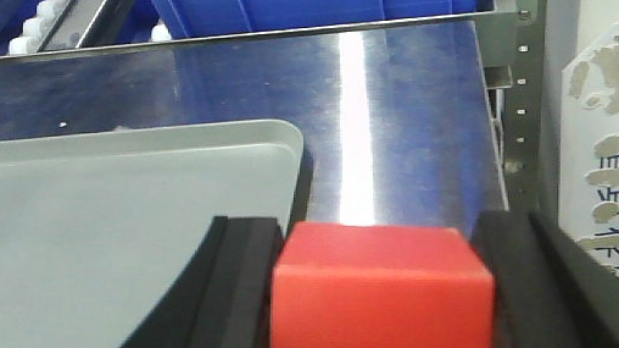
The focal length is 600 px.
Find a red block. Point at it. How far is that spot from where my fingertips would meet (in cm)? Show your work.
Where the fingertips would meet: at (377, 243), depth ≈ 12.0 cm
Red block: at (383, 308), depth ≈ 8.3 cm
Forward = object depth − fingertip depth = 8.3 − 12.0 = -3.7 cm
Right of the fingertips ≈ 0.1 cm
Down from the fingertips ≈ -0.1 cm
Straight-line distance = √(forward² + right² + down²) = √((-3.7)² + 0.1² + (-0.1)²) = 3.7 cm
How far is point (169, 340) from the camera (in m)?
0.075
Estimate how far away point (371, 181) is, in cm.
40.5
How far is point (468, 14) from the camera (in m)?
0.562
